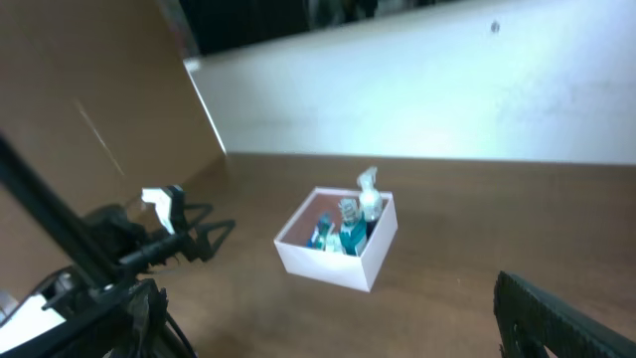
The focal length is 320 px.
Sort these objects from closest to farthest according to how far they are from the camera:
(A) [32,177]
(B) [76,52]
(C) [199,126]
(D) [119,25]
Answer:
1. (A) [32,177]
2. (B) [76,52]
3. (D) [119,25]
4. (C) [199,126]

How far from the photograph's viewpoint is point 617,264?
521 mm

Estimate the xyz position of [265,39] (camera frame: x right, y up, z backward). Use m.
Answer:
(-0.166, 0.465, -1.077)

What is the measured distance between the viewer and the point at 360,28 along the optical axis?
33.06 inches

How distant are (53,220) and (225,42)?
106.4 cm

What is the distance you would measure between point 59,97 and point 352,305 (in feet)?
3.19

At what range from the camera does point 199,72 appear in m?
1.23

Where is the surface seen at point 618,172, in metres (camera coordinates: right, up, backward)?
(0.662, 0.012, -0.697)

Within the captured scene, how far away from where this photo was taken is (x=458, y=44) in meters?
0.75

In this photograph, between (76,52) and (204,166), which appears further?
(204,166)

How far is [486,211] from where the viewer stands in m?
0.70

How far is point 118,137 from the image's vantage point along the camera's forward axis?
105.1 centimetres

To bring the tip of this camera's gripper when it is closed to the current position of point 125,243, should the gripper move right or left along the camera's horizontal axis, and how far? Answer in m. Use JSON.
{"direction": "left", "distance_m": 0.301}

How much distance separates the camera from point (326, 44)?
2.993 feet

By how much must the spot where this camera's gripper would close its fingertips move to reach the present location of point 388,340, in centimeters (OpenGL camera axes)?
(11.7, -22.5, -41.9)

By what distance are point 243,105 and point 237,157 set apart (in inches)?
8.83

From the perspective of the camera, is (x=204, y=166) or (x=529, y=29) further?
(x=204, y=166)

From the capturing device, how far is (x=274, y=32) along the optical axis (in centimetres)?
105.0

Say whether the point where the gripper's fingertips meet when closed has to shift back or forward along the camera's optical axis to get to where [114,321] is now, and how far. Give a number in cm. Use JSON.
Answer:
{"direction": "back", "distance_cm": 2.2}

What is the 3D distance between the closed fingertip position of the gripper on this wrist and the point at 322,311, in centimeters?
53.9

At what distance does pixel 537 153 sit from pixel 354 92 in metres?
0.50

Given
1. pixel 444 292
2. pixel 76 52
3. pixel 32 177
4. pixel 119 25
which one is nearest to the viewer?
pixel 32 177

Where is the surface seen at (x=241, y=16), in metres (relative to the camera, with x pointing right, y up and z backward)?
(-0.248, 0.547, -1.086)

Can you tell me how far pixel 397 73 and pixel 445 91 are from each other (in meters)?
0.14

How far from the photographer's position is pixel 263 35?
107.5 centimetres

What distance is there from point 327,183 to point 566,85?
0.62 m

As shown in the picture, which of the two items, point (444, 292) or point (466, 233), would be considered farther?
point (466, 233)
